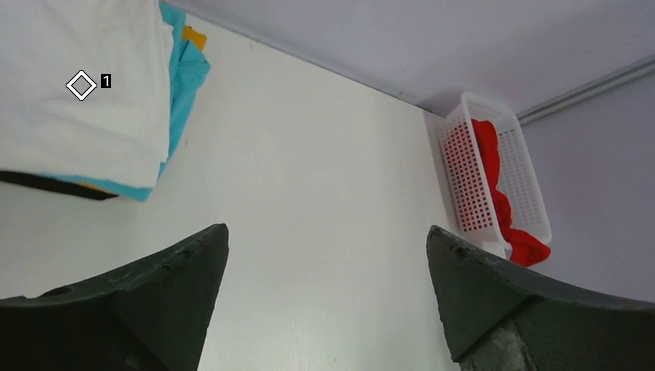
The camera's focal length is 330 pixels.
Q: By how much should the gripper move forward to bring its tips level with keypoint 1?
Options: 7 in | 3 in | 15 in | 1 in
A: 7 in
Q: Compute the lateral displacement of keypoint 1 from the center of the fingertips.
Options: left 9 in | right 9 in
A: left 9 in
